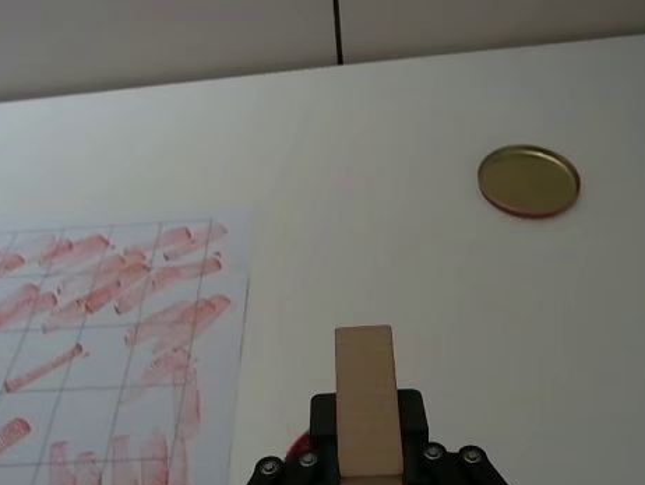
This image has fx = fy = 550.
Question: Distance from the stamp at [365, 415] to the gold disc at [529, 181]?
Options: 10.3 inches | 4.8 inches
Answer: 10.3 inches

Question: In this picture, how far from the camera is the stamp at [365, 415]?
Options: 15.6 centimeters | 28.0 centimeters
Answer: 15.6 centimeters

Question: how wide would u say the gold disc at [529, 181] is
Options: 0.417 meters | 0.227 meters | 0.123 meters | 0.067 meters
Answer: 0.067 meters

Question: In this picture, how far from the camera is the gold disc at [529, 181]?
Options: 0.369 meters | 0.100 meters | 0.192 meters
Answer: 0.369 meters

